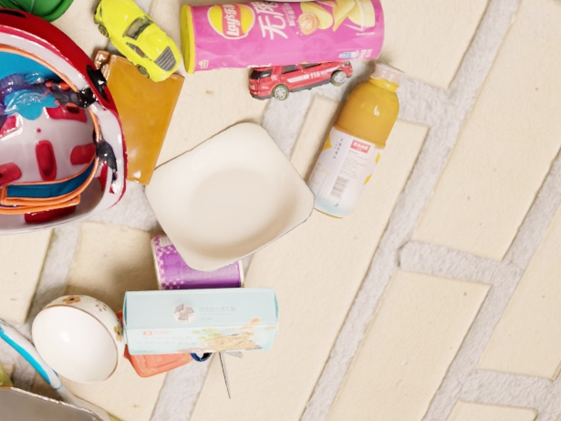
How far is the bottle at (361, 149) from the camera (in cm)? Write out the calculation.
Endpoints: (389, 66), (323, 213)
Actual size ≈ 19.5 cm
Size in pixels = √((389 − 323)² + (213 − 66)²) = 161 px
Focal length ≈ 840 px
Depth = focal length × actual size / size in pixels = 840 × 19.5 / 161 = 101.7 cm
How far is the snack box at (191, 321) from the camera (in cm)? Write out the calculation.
Endpoints: (122, 323), (278, 319)
Actual size ≈ 18.0 cm
Size in pixels = √((278 − 122)² + (323 − 319)²) = 156 px
Depth = focal length × actual size / size in pixels = 840 × 18.0 / 156 = 96.9 cm
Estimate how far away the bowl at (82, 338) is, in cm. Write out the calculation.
Endpoints: (31, 337), (123, 337)
Actual size ≈ 11.0 cm
Size in pixels = 123 − 31 = 92 px
Depth = focal length × actual size / size in pixels = 840 × 11.0 / 92 = 100.4 cm
